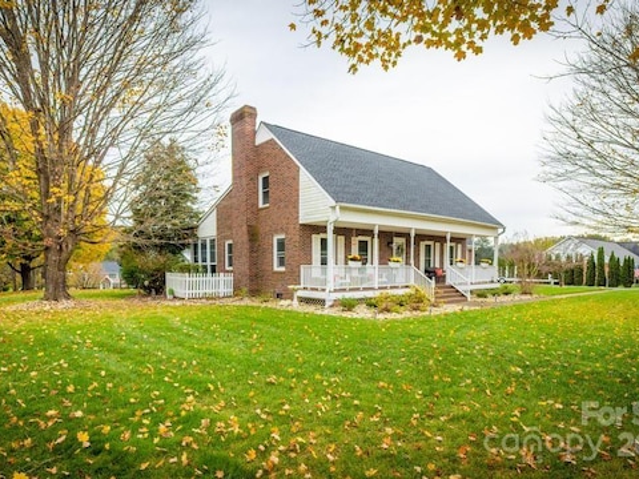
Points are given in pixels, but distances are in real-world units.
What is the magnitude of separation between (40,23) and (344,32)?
10687mm

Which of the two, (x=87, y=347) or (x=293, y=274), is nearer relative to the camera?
(x=87, y=347)

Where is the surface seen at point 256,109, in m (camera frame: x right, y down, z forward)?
(-3.04, -6.12, 17.34)

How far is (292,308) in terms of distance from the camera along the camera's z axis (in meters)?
13.3

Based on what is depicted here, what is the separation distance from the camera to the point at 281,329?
9094mm

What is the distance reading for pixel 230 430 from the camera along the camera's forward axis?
4.07 metres

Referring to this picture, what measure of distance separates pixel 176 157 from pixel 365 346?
33.5 ft

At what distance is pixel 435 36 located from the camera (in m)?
4.95

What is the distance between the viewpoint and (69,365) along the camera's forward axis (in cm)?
559

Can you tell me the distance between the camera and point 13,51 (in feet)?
33.8

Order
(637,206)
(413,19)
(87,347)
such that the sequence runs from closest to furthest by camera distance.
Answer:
(413,19) → (87,347) → (637,206)

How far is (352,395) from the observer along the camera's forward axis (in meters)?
5.35

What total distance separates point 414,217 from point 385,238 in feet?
6.63

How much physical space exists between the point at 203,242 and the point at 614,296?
21.9 m

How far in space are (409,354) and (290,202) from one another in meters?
9.57

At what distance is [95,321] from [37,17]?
8792 millimetres

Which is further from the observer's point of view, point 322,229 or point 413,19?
point 322,229

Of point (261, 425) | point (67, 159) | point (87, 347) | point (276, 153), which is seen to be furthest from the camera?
point (276, 153)

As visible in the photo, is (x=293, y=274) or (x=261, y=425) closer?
(x=261, y=425)

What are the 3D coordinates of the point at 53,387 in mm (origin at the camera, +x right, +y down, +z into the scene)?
(-3609, 2012, 4781)

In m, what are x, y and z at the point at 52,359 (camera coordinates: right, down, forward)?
(-4.36, 1.96, 5.75)

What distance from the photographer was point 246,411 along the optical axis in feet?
15.1

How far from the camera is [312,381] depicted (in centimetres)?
581
